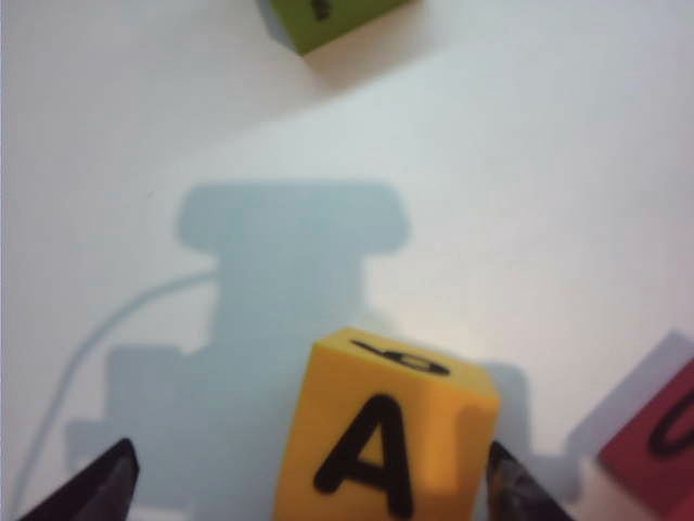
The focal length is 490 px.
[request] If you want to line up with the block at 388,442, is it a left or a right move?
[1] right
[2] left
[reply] [1] right
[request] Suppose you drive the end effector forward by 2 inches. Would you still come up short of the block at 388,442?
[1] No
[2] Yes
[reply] [1] No
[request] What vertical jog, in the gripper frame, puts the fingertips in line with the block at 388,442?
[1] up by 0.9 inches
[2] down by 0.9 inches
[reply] [2] down by 0.9 inches
